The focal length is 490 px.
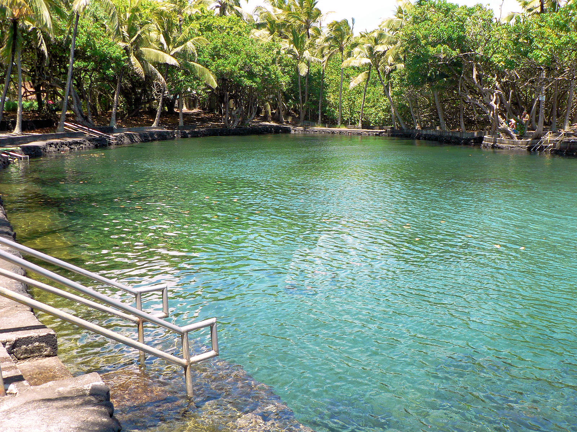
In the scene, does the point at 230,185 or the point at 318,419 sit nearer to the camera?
the point at 318,419

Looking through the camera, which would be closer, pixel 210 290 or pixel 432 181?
pixel 210 290

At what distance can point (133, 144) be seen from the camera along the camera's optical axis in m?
38.2

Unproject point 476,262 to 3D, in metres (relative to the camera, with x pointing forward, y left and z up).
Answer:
(9.70, -3.73, -0.93)

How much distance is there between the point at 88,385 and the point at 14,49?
3145cm

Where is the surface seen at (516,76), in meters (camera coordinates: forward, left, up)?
(35.97, -16.80, 10.29)

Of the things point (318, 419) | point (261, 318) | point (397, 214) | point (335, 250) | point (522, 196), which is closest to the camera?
point (318, 419)

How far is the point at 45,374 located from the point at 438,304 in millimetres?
5631

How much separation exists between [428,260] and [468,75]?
35057 millimetres

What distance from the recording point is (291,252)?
33.6 ft

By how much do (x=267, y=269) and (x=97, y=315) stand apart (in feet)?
10.6

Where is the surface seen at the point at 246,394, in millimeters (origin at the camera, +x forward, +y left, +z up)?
(5176, 449, -1898)

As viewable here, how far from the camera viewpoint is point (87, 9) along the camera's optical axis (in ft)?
125

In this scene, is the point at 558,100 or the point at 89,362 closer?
the point at 89,362

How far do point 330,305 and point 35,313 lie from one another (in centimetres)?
430

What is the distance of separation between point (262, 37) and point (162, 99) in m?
20.1

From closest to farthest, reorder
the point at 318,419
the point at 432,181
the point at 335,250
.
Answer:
the point at 318,419, the point at 335,250, the point at 432,181

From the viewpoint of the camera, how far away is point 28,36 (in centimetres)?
3409

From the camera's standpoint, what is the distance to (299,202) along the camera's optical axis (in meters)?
15.6

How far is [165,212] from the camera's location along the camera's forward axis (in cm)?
1387

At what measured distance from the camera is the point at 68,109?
4575cm

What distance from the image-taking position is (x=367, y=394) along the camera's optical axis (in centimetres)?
531

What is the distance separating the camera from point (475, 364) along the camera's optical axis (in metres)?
5.91
